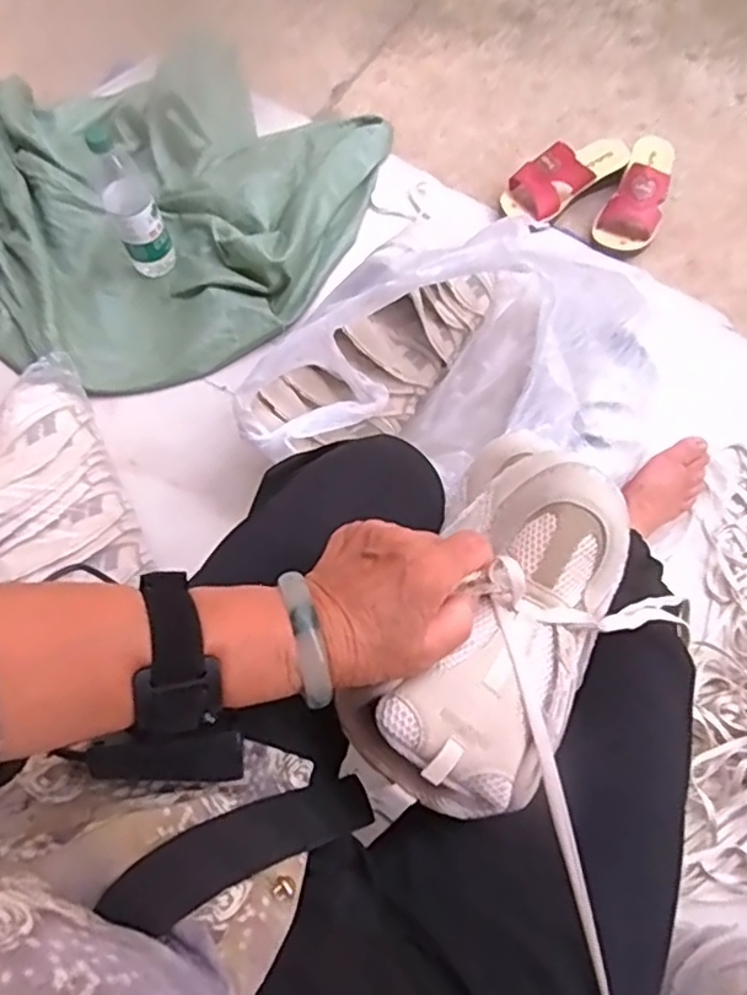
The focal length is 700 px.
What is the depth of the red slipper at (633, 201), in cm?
104.3
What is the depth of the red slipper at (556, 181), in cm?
104.9
